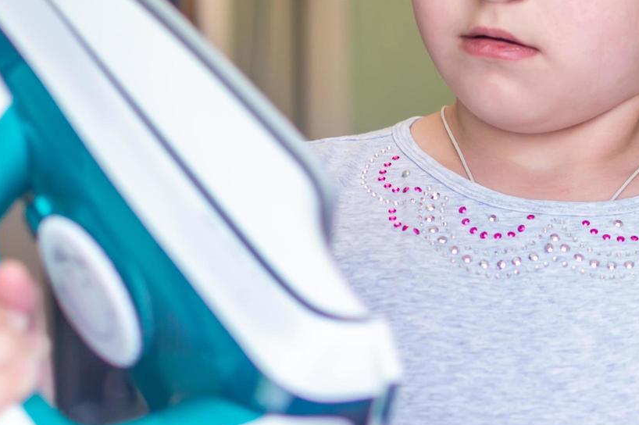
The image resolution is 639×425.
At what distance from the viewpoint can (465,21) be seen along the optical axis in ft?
2.20

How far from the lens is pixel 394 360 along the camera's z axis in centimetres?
37

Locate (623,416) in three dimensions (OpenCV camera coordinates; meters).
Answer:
(0.19, 0.13, 0.68)

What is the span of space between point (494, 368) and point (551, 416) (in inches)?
1.8

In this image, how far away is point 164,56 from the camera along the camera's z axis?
16.0 inches

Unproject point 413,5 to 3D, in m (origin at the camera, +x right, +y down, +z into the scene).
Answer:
(0.06, -0.13, 0.70)

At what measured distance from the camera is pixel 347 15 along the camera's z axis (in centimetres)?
146

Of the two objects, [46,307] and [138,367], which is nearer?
[138,367]

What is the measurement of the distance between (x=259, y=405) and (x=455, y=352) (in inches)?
13.9

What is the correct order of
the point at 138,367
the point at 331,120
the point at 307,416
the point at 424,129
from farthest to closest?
the point at 331,120
the point at 424,129
the point at 138,367
the point at 307,416

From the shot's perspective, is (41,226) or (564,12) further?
(564,12)

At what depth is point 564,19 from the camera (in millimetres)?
657

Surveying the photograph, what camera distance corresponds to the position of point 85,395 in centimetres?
177

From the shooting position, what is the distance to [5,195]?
0.47 m

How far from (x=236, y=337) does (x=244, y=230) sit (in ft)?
0.12

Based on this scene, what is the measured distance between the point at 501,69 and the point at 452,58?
34mm

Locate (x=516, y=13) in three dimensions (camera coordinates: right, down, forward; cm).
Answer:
(12, -12, 65)

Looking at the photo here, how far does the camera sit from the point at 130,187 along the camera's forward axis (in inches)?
16.5

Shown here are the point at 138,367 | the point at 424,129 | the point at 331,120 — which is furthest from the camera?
the point at 331,120

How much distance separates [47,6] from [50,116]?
0.15 feet

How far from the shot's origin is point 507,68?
672 mm

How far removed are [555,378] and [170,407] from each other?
0.35 metres
